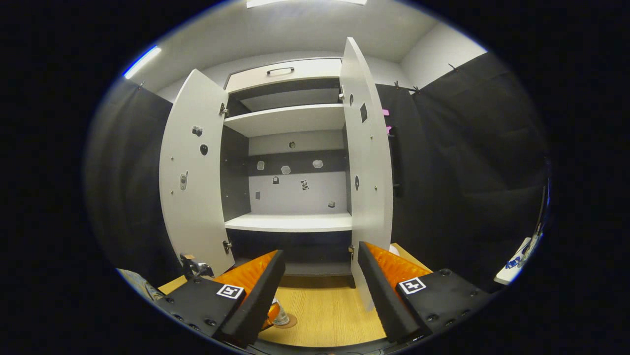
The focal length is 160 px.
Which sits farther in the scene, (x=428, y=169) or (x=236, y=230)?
(x=428, y=169)

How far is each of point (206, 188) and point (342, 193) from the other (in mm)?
606

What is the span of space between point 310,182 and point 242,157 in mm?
375

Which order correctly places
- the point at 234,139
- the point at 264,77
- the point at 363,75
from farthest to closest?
the point at 234,139
the point at 264,77
the point at 363,75

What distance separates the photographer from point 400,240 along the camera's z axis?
0.93 metres

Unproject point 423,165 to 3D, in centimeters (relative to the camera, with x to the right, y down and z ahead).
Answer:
(75.6, -12.7, 91.6)

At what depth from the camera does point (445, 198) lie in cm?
80.4

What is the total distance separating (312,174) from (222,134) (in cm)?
47.6

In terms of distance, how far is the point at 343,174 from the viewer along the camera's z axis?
2.558 feet

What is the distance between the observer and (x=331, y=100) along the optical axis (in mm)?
696

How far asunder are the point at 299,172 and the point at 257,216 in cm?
32.4

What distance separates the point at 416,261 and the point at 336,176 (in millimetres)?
671

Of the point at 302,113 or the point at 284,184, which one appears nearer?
the point at 302,113

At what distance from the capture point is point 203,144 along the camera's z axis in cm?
39.9

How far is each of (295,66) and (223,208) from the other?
28.27 inches

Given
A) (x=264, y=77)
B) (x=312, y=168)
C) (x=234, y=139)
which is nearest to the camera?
(x=264, y=77)

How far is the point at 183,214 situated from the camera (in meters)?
0.30

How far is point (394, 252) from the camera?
0.65 meters

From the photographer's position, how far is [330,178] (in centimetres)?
78.3

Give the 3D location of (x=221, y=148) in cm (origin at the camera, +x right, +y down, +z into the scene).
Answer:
(-36.7, -14.7, 52.5)

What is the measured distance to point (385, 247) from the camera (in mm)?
223

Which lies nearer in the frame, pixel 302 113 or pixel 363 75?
pixel 363 75

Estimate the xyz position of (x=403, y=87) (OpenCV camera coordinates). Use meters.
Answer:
(0.777, -0.940, 0.984)
